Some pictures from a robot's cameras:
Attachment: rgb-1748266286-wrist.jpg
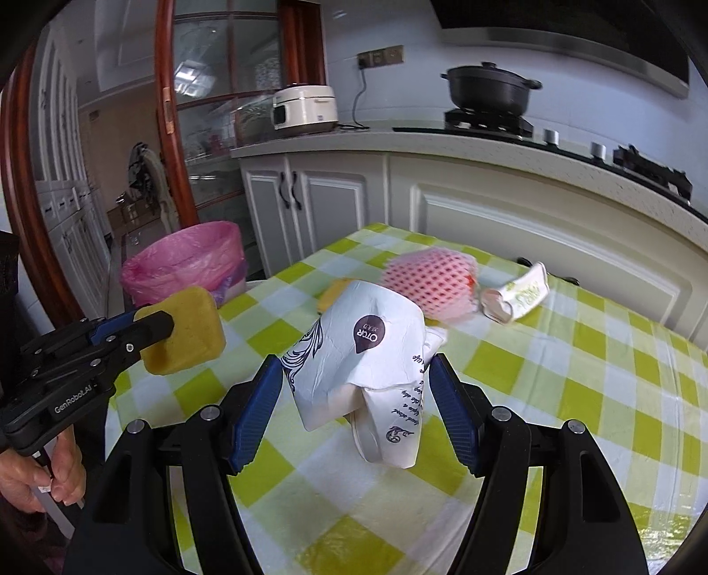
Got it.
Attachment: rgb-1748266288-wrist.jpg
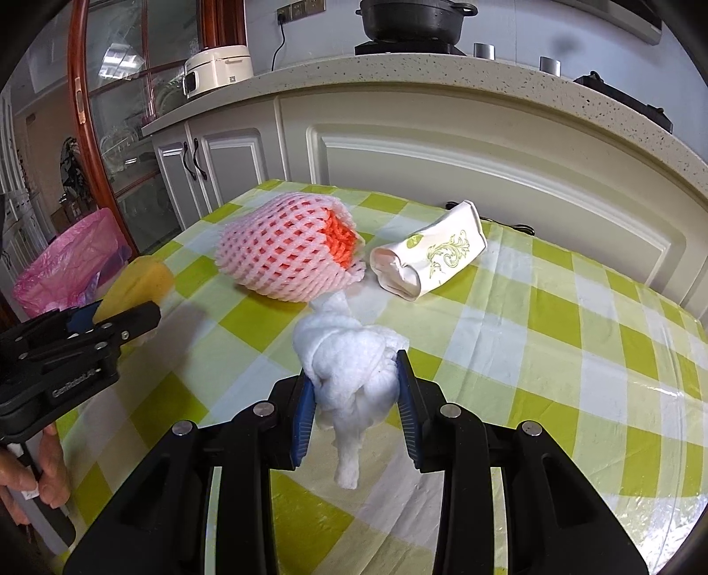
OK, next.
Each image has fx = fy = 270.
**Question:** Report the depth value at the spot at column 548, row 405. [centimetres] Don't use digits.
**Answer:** Fourteen centimetres

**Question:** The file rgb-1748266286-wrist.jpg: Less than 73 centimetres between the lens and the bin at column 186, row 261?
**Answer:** Yes

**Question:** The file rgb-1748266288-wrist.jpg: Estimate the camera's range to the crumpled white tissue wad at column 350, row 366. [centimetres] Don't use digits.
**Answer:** Ten centimetres

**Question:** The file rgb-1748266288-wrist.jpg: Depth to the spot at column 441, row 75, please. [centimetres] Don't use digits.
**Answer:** Twenty-two centimetres

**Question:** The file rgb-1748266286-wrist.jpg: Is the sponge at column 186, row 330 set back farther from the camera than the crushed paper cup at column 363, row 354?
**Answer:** Yes

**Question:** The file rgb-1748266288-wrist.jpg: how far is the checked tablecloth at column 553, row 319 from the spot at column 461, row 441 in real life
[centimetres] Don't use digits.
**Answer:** Nineteen centimetres

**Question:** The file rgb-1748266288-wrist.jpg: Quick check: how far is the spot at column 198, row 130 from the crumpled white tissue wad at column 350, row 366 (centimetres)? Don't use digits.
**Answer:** Seventy-four centimetres

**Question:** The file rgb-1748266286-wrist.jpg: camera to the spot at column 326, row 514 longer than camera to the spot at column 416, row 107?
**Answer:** No

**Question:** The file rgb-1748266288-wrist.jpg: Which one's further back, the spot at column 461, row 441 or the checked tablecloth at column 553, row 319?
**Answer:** The checked tablecloth at column 553, row 319

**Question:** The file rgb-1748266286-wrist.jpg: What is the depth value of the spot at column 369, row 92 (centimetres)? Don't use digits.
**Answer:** One hundred two centimetres

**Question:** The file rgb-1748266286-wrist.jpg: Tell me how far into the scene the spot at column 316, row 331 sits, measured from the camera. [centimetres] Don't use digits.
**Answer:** Eleven centimetres

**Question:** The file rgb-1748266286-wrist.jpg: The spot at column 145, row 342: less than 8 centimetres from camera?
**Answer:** No

